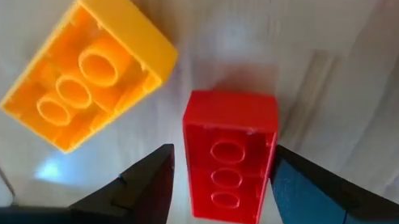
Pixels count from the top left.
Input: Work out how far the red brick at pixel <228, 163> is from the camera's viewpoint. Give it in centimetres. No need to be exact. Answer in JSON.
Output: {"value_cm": 10}
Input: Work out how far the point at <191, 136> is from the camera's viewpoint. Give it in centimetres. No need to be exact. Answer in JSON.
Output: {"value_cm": 9}
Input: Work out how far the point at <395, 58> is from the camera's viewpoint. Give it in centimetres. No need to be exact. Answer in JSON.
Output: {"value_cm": 8}
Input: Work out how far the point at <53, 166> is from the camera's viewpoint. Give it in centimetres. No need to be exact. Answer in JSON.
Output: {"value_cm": 16}
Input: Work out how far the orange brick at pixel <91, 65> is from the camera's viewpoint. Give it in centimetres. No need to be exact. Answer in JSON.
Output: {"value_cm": 8}
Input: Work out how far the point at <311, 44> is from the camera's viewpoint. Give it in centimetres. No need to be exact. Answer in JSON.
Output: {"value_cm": 9}
